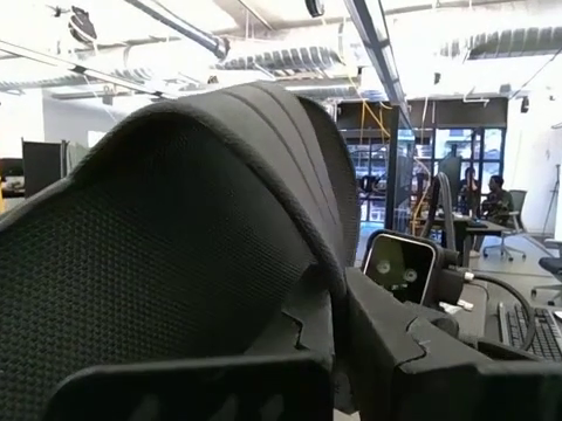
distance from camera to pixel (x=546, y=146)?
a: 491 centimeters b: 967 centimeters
a: 491 centimeters
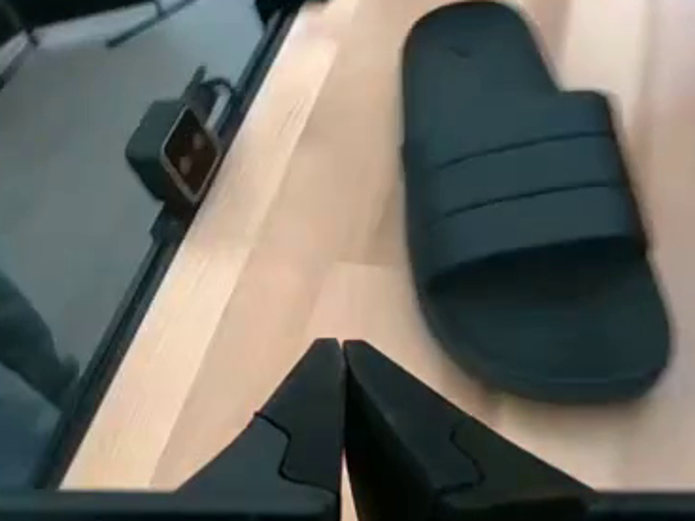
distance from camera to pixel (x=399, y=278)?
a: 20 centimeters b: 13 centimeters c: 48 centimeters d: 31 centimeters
d: 31 centimeters
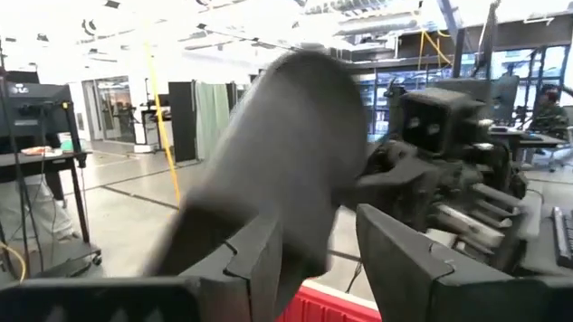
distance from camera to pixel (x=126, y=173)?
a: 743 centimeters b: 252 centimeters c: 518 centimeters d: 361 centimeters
c: 518 centimeters
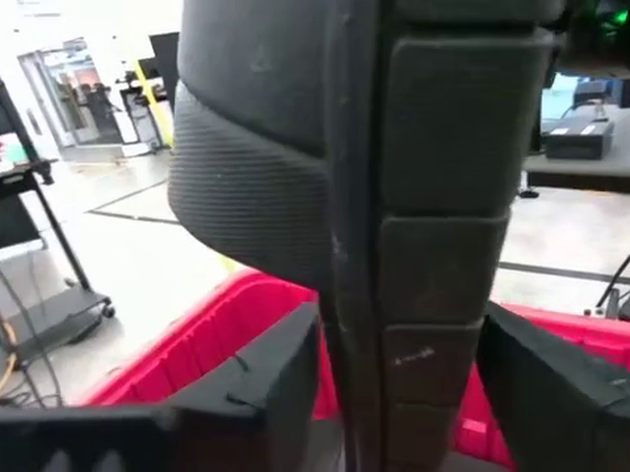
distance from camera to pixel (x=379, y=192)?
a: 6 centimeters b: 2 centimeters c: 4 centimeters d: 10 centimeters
a: 6 centimeters
